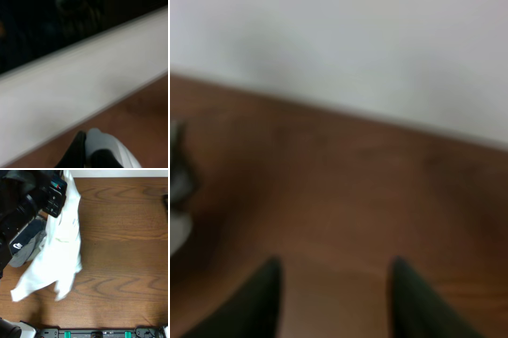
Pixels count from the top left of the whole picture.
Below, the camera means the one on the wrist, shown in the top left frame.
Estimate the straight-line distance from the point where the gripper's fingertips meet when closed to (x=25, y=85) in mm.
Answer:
492

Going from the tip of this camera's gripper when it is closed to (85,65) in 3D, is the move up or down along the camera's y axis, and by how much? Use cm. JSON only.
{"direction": "up", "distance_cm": 10.9}

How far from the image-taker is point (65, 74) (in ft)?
1.947

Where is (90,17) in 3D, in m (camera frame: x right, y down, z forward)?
(0.025, -0.258, 0.583)

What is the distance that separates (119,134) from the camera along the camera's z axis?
0.692 meters

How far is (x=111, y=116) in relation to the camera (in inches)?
30.77

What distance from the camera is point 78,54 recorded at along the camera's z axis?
1.904ft

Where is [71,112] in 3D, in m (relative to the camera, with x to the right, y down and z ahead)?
(-0.060, 0.136, 0.721)

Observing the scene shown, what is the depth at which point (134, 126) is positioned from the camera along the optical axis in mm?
709

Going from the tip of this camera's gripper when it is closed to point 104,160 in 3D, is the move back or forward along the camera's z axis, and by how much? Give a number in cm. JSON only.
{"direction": "back", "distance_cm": 3.7}

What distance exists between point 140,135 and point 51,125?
405mm

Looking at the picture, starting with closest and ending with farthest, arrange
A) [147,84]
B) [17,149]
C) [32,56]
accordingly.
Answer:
[32,56]
[17,149]
[147,84]

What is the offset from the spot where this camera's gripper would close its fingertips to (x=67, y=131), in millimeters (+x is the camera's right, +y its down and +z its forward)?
(-84, 204, 668)

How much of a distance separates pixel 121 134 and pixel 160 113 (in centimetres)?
22.6

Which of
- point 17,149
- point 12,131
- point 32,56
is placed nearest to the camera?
point 32,56

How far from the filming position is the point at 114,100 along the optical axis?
2.747 ft

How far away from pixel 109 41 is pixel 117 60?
0.352 feet

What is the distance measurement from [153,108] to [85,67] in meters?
0.423

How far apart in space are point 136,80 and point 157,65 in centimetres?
16.1

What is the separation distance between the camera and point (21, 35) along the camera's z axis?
1.631ft

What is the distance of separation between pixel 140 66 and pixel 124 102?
21.4 centimetres

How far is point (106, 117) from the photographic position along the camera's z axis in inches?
30.73

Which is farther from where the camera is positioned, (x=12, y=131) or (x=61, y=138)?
(x=61, y=138)

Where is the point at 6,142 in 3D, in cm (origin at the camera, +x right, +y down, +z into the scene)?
(-31.9, 23.9, 62.8)

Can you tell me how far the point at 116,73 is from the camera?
727 mm

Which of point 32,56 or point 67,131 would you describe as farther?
point 67,131

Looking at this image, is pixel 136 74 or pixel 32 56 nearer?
pixel 32 56
